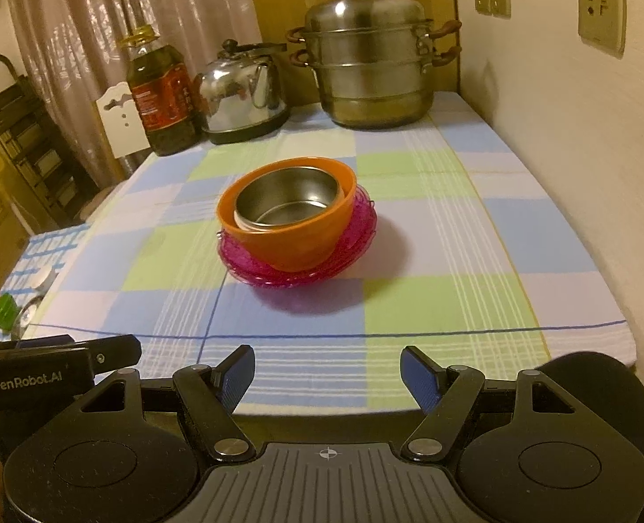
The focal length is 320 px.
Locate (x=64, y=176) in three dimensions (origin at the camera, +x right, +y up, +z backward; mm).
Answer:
(-1894, 635, -1811)

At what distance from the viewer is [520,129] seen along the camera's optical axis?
472 millimetres

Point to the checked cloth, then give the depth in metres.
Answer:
(439, 303), 0.337 metres

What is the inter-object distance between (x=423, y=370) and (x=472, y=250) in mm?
321

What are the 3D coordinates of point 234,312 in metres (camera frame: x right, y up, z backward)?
(-0.106, -0.061, -0.382)

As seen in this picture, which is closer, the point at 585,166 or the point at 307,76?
the point at 585,166

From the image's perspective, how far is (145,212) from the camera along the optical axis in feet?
1.929

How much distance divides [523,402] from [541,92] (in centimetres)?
51.0

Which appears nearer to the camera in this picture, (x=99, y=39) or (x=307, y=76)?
(x=307, y=76)

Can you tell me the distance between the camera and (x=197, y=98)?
68.5 cm

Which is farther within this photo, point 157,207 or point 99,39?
point 99,39

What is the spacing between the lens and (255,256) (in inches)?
13.34

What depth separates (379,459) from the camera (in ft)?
0.172

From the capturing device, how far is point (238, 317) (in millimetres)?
376

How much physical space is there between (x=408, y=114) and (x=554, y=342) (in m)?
0.516

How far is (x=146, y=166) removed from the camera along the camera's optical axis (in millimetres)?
762

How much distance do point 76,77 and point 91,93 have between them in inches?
7.04

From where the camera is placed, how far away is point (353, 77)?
1.849 feet
